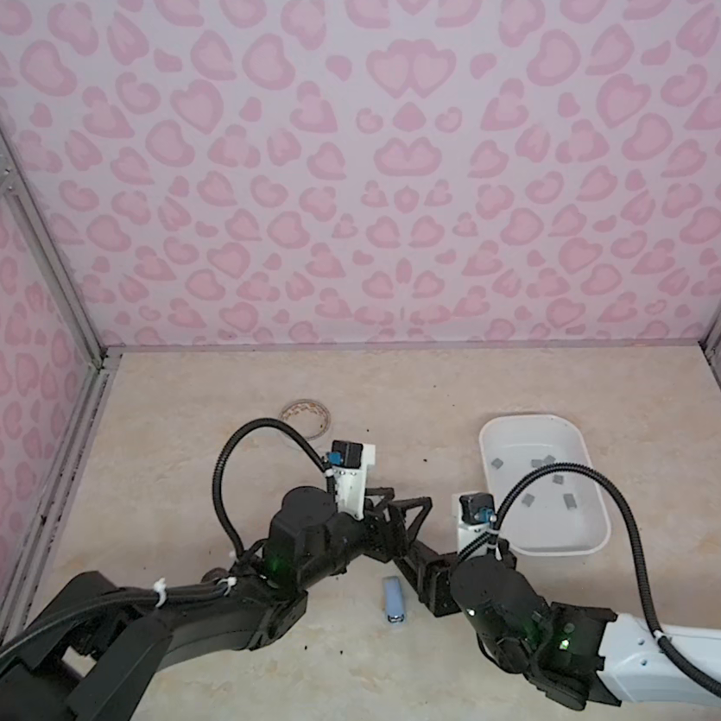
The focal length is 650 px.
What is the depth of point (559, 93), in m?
0.916
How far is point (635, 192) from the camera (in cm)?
102.6
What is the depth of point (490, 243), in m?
1.097
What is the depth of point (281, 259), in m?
1.121
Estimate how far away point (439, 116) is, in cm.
93.9
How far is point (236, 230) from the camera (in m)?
1.077
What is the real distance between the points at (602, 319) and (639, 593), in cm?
75.1
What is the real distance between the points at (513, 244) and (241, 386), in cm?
54.4
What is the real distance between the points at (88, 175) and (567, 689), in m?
0.953
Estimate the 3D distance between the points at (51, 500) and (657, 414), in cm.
104.3
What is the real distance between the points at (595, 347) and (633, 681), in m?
0.798
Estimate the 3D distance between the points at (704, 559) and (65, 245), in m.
1.133
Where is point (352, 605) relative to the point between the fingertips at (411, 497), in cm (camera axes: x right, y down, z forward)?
-7.9, 16.1, 5.8
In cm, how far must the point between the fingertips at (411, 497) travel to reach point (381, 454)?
23.1
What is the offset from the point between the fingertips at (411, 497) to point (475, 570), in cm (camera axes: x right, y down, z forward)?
4.8, 3.7, -22.5
